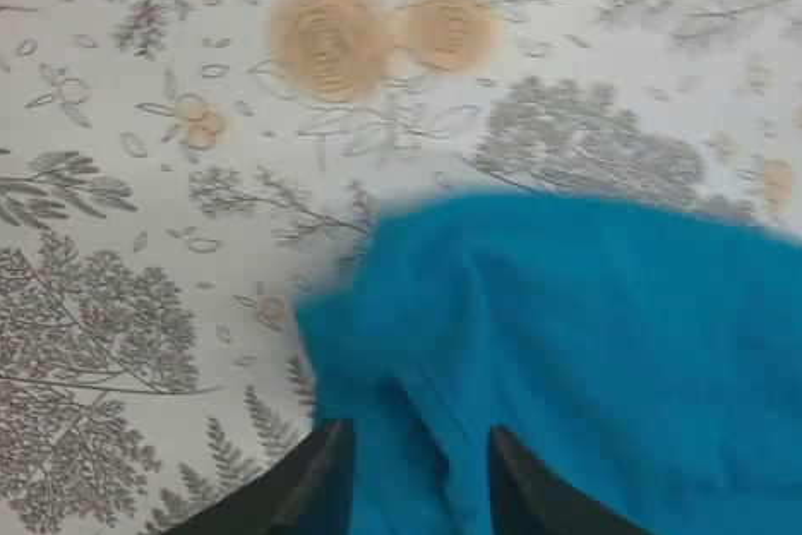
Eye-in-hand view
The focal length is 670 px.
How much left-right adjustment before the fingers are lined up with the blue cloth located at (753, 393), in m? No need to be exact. From here, 0.13 m to the right.
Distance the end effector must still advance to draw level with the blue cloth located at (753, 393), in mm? The blue cloth located at (753, 393): 77 mm.
